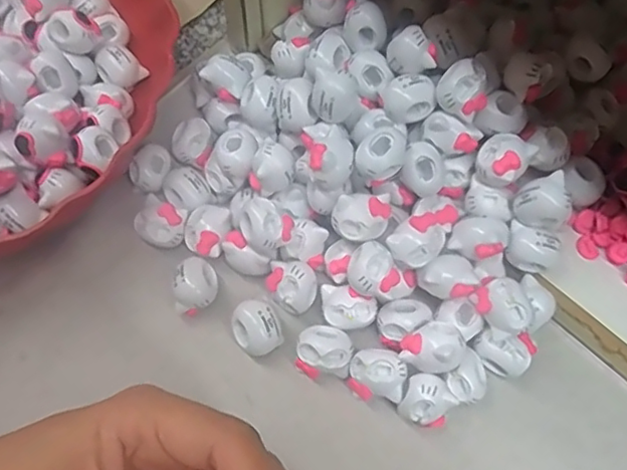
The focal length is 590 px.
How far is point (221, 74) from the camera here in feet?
1.002

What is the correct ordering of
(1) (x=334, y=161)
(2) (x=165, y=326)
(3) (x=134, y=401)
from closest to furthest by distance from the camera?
(3) (x=134, y=401) < (1) (x=334, y=161) < (2) (x=165, y=326)

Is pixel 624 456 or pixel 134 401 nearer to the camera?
pixel 134 401

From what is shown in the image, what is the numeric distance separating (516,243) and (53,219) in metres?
0.206

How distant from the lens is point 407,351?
0.836 ft

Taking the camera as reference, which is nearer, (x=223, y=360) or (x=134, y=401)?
(x=134, y=401)

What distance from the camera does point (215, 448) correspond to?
16.2cm

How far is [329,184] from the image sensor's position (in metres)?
0.265

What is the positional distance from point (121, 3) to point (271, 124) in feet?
0.422

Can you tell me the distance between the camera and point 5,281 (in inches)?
11.42

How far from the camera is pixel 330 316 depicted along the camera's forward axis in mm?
274

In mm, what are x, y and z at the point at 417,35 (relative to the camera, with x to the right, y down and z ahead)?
(47, -91, 267)

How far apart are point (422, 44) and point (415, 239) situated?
8.9cm

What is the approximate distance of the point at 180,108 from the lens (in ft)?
1.096

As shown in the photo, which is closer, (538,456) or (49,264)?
(538,456)

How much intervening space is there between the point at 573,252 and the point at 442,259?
72 mm

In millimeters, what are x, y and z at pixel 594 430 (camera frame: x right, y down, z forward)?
(129, 90, 269)

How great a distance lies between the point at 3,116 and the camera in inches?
10.62

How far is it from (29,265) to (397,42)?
0.685 ft

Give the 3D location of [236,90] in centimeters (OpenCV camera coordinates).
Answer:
(-4.0, -7.5, 30.8)

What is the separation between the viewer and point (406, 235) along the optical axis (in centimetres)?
26.0

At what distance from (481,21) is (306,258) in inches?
5.83

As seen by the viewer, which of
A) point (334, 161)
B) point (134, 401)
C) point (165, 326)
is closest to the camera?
point (134, 401)
